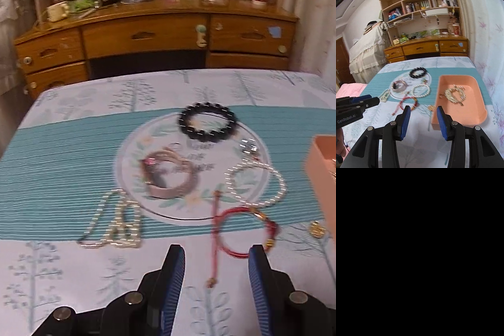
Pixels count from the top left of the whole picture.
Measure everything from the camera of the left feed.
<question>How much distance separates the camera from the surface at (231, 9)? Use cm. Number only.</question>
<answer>76.1</answer>
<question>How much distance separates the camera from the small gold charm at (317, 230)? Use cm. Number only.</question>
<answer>22.7</answer>
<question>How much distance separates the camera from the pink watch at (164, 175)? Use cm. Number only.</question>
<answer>30.7</answer>
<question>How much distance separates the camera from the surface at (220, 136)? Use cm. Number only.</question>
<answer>34.3</answer>
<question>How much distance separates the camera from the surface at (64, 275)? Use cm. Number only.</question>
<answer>22.8</answer>
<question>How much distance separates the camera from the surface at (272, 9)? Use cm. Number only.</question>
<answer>81.7</answer>
